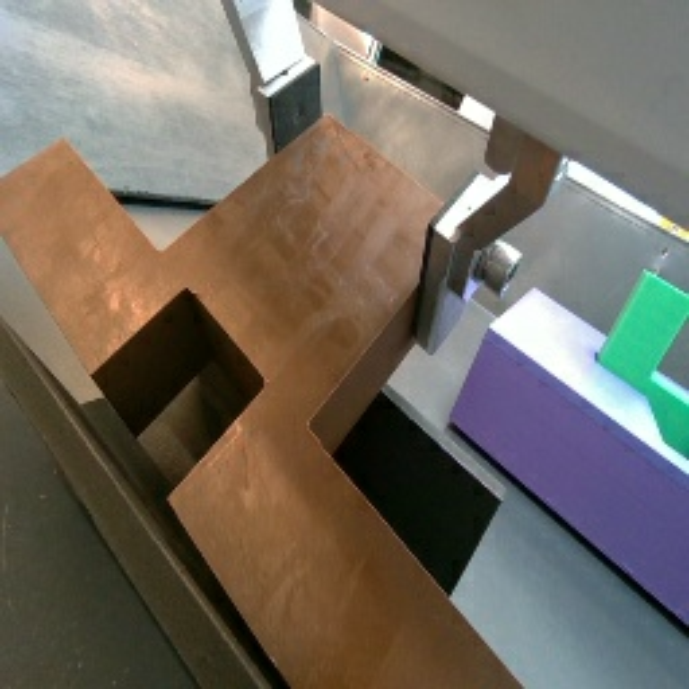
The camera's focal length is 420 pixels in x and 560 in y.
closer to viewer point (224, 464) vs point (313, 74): point (224, 464)
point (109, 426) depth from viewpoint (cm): 13.5
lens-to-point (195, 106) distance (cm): 34.6
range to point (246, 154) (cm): 38.9
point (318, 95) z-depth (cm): 14.1
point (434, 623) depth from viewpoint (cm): 7.8
